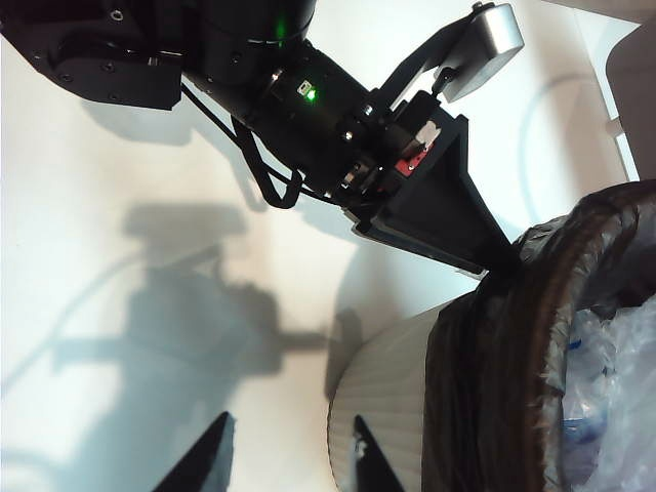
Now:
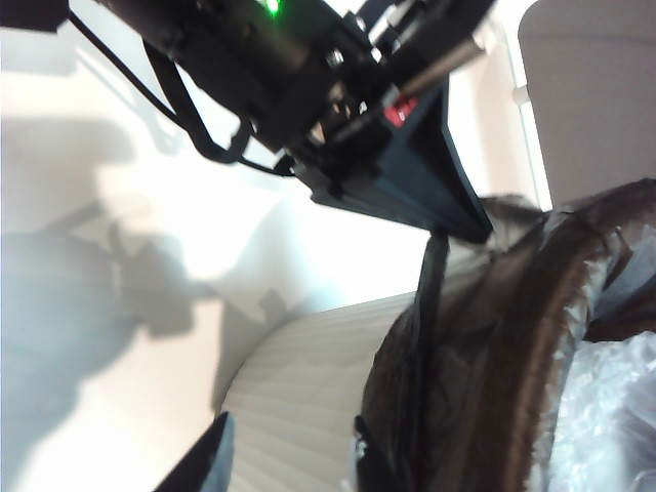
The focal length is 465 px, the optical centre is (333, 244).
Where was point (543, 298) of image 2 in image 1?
[564, 244]
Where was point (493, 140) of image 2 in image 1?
[587, 170]
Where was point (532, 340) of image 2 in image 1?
[552, 269]
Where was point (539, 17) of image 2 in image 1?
[626, 54]
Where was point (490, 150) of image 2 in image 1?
[584, 179]
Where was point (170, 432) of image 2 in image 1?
[295, 412]
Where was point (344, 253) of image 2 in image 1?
[440, 273]
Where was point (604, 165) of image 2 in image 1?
out of view
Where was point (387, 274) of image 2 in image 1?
hidden
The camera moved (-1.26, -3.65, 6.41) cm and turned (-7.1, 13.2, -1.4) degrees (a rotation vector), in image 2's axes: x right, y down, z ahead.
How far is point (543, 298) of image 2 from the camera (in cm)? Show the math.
In image 1: (564, 244)
Lens distortion: small
Corrected for the turn = (564, 244) rotated by (7.1, -13.2, 1.4) degrees = (444, 192)
Parallax in y = 192 - 298 = -106 px
Pixels from centre = 192 - 244 = -52 px
Depth = (focal length × move down - pixels from centre × move ahead) / parallax = (465 × (-3.65) - (-52) × 6.41) / (-106) = (-1697.25 - (-333.32)) / (-106) = -1363.93 / (-106) = 12.9 cm
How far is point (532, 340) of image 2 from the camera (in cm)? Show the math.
In image 1: (552, 269)
Lens distortion: small
Corrected for the turn = (552, 269) rotated by (7.1, -13.2, 1.4) degrees = (432, 215)
Parallax in y = 215 - 340 = -125 px
Pixels from centre = 215 - 244 = -29 px
Depth = (focal length × move down - pixels from centre × move ahead) / parallax = (465 × (-3.65) - (-29) × 6.41) / (-125) = (-1697.25 - (-185.89)) / (-125) = -1511.36 / (-125) = 12.1 cm
